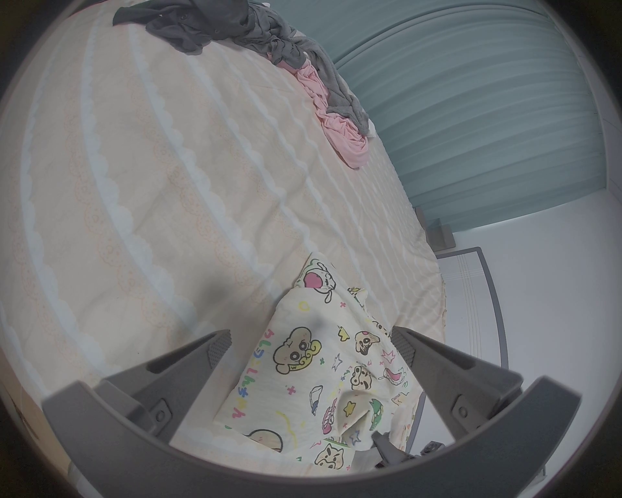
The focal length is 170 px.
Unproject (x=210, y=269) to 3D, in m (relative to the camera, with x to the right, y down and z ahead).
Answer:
(-0.087, 0.018, 0.131)

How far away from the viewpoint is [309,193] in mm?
249

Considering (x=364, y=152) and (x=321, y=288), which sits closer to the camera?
(x=321, y=288)

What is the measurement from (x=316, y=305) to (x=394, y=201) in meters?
0.690

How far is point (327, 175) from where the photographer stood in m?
0.301

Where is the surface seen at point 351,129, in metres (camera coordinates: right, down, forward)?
(0.097, -0.285, 0.341)

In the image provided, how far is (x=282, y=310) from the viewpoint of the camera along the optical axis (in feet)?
0.497

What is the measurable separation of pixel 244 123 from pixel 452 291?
4.450 feet

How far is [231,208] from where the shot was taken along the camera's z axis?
0.511 feet

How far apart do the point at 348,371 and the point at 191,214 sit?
10.38 inches

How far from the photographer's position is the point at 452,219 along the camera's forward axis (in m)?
1.289

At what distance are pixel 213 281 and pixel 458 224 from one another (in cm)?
190.2

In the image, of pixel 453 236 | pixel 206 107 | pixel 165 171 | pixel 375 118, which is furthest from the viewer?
pixel 453 236

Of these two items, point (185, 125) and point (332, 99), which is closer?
point (185, 125)

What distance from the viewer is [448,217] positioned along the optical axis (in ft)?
4.285

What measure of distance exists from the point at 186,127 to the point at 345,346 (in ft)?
0.992

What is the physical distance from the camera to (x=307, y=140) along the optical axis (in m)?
0.282

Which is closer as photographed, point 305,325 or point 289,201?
point 305,325

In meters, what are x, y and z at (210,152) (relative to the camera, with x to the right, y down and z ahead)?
(-0.106, -0.103, 0.147)

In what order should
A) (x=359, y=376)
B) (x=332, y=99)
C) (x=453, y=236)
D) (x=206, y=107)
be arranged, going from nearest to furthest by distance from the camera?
(x=206, y=107) → (x=359, y=376) → (x=332, y=99) → (x=453, y=236)

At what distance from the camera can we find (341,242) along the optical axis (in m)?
0.281

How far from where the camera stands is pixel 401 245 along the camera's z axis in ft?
1.830

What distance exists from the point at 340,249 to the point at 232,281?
181mm
